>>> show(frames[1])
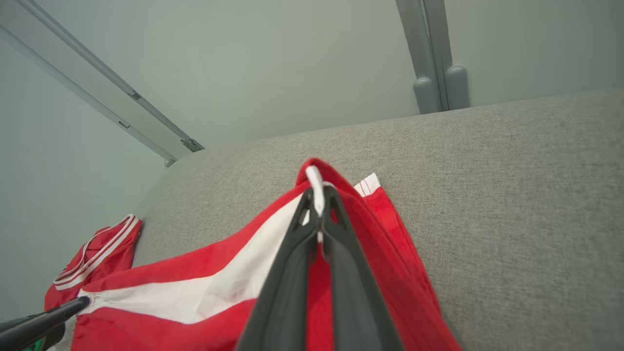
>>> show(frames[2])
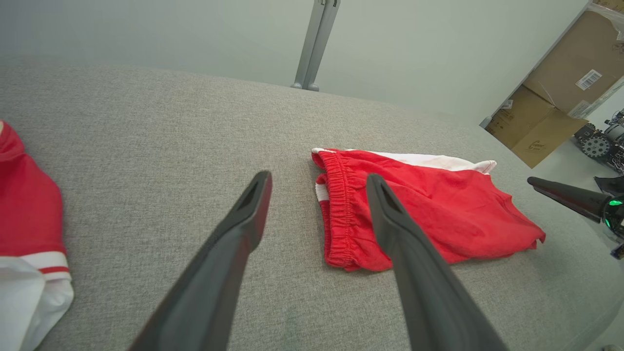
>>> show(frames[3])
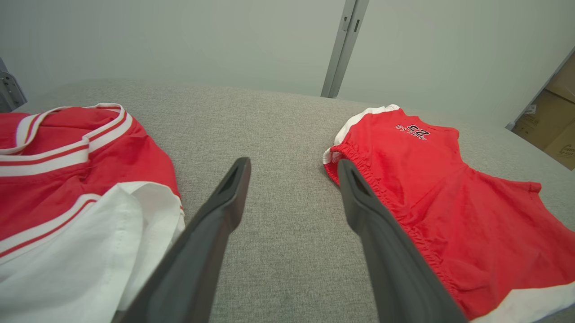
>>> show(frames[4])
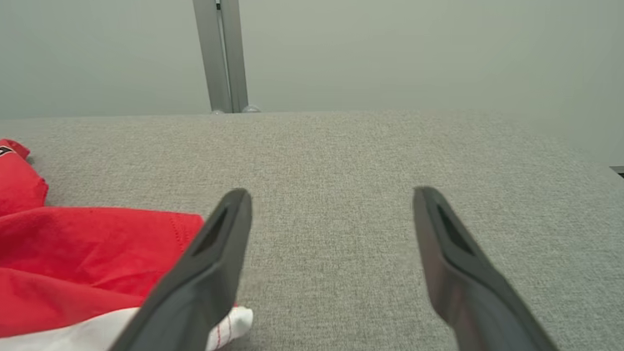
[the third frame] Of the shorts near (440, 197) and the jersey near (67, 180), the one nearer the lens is the jersey.
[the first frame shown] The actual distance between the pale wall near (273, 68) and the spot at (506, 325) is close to 0.56 m.
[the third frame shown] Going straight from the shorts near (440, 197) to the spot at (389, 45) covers 0.59 m.
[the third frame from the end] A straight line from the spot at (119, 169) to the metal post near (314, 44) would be 0.56 m long.
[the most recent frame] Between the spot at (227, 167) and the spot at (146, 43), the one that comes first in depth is the spot at (227, 167).
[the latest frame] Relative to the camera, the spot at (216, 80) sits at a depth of 0.69 m.
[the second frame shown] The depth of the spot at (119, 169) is 0.20 m.
